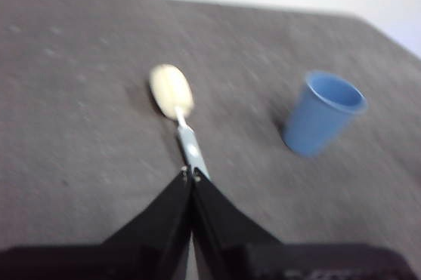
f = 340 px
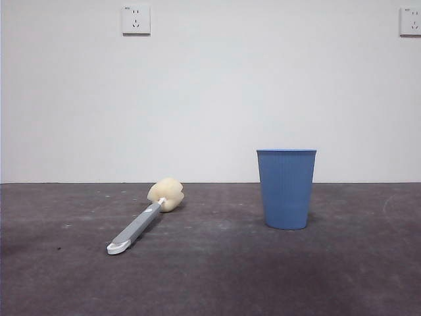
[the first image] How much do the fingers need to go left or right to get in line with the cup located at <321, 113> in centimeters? Estimate: 17.2 centimetres to the right.
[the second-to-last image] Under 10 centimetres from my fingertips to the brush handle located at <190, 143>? No
